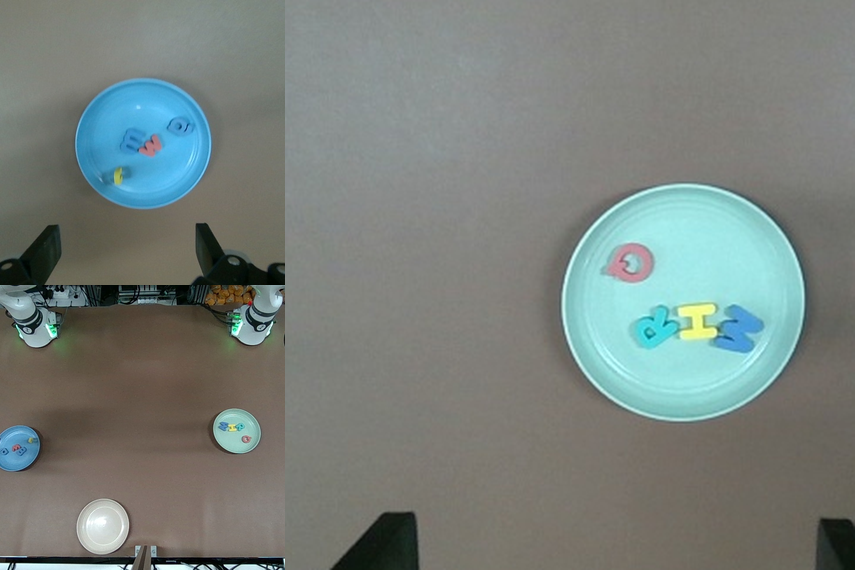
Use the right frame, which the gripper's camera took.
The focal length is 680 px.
**what's the side-to-side gap from the fingers to the mint green plate located at [700, 227]
Give it in metres. No need to be exact.**
right by 0.04

**The red letter located at [633, 264]: how far above or below the gripper axis, as the wrist camera sees it in metres? No need to be exact.**
up by 0.05

**Given the gripper's current pointing direction, how far ahead of the fingertips is the mint green plate located at [700, 227] in metres? No need to be exact.**
0.41

